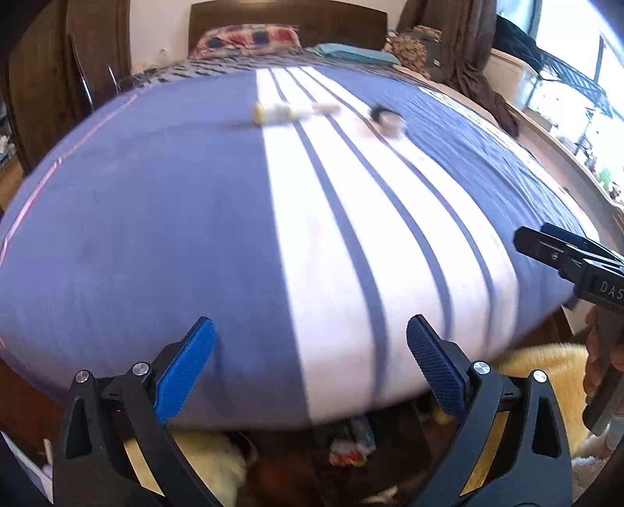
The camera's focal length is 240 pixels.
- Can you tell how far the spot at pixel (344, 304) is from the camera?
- The depth is 136 mm.
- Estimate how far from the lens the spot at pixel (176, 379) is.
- The spot at pixel (176, 379) sits about 68 mm away.
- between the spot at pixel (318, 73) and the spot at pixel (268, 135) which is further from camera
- The spot at pixel (318, 73), it's more distant.
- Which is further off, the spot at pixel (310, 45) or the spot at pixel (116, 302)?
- The spot at pixel (310, 45), by depth.
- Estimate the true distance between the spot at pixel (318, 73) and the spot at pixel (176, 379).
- It comes to 797 mm.
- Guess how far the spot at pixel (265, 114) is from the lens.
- It's roughly 270 mm from the lens.
